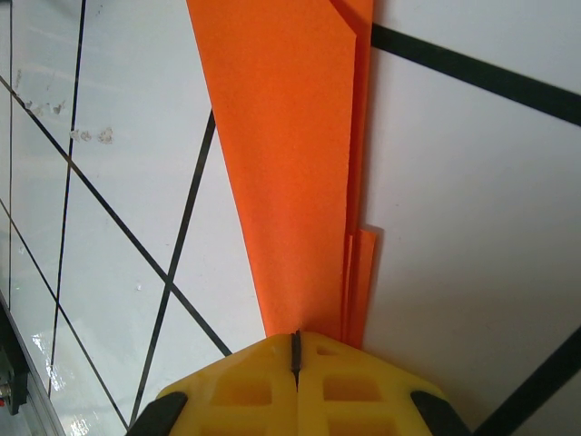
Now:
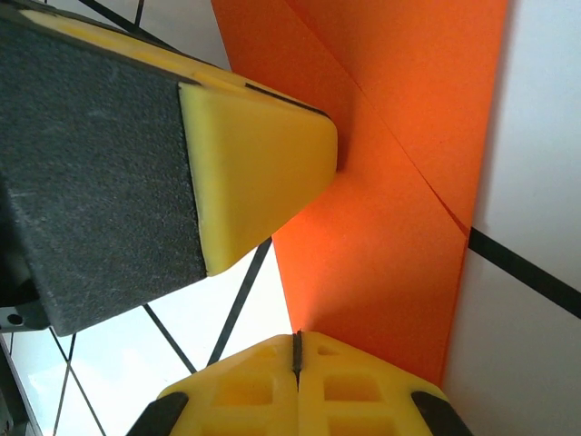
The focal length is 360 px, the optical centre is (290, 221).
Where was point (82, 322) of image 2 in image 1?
moved
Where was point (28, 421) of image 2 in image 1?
[28, 370]
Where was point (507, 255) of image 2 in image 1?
[428, 51]
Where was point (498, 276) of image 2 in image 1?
[421, 76]
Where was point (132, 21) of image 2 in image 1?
out of view
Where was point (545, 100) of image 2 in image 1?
out of view
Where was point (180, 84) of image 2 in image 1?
out of view
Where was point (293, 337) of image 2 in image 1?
on the gripper
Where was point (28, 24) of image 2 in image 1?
out of view
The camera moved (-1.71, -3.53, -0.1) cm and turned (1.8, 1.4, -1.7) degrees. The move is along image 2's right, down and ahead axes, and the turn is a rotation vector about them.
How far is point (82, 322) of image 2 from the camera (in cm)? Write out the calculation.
Match in image 1: it moved, so can't triangulate
Depth: about 6.7 cm
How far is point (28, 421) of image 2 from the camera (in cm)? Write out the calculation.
Match in image 1: (28, 370)
Lens distortion: small
Without the rotation = (28, 370) rotated by (-1.8, -1.4, 1.7) degrees = (6, 378)
Shift in y = 378 - 421 = -43 px
Pixels from centre = 378 - 221 = 157 px
Depth = (focal length * move down - pixels from centre * move ahead) / shift = (360 * (-3.53) - 157 * (-0.1)) / (-43) = (-1270.8 - (-15.7)) / (-43) = -1255.1 / (-43) = 29.2 cm
